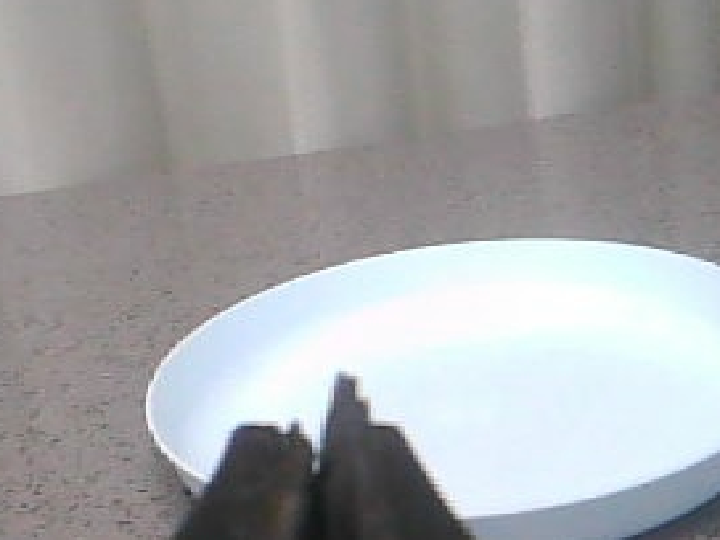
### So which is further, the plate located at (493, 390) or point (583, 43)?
point (583, 43)

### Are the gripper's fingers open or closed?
The gripper's fingers are closed, or very nearly so.

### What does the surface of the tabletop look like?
It is greyish brown with small dark speckles.

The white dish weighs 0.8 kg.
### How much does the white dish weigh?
The white dish weighs 0.8 kg.

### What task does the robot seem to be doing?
Reaching over a plate

